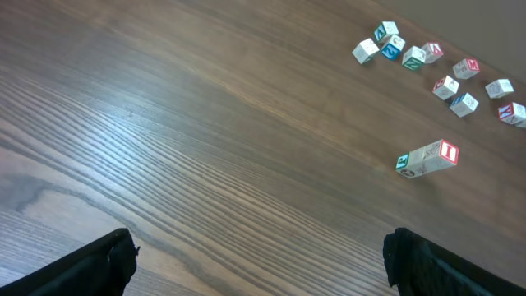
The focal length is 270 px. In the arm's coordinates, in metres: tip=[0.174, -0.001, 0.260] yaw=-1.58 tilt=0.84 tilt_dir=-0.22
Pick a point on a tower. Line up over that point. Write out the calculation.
Tower: pixel (428, 158)
Going straight down, the gripper lands at: (212, 245)
Offset right in the image ≈ 0.294 m
Offset up in the image ≈ 0.123 m
Image right, in the arm's axes = (cos(yaw), sin(yaw)) = (cos(-1.58), sin(-1.58)) = (-0.009, -1.000)
Image up, in the arm's axes = (-sin(yaw), cos(yaw)) = (1.000, -0.009)
Move = offset right × image right + offset up × image up = 0.294 × (-0.009, -1.000) + 0.123 × (1.000, -0.009) = (0.120, -0.295) m
New position = tip + move = (0.174, -0.001) + (0.120, -0.295) = (0.294, -0.296) m
Length of the move = √(0.120² + (-0.295)²) = 0.318 m
Lined up before the move (within 0.02 m)? 0.318 ≥ 0.02, so no
